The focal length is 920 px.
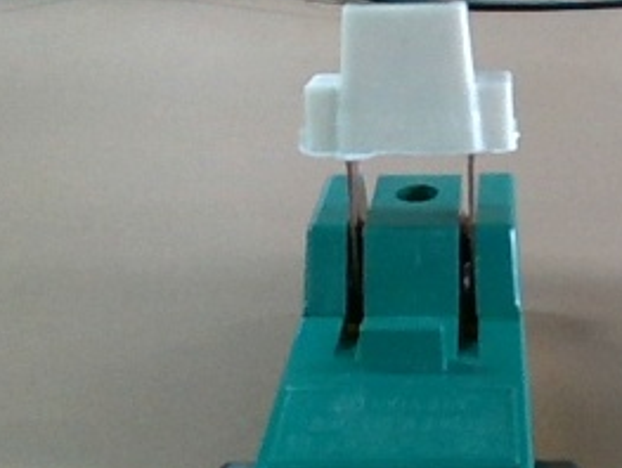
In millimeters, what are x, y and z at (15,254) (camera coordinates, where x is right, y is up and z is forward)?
(-87, -6, 296)

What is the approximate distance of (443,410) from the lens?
0.495 ft

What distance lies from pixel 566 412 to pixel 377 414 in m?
0.064

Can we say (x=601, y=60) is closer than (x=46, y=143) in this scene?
No

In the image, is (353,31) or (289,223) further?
(289,223)

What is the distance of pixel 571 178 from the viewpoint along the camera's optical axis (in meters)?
0.307

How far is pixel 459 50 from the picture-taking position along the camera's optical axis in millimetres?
161

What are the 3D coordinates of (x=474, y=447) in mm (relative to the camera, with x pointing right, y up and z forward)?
(26, -34, 142)

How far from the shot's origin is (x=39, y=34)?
1.799 ft

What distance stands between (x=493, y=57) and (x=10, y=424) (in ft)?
0.994

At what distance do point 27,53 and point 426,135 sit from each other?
396 millimetres

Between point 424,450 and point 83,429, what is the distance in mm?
97

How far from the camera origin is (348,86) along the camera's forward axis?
163 mm

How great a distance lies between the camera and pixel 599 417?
19.3 cm

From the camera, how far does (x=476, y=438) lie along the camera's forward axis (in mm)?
144

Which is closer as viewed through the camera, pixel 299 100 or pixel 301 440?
pixel 301 440

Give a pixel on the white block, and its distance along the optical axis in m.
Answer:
(407, 83), 0.161 m

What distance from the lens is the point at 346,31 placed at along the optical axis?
16.5 centimetres
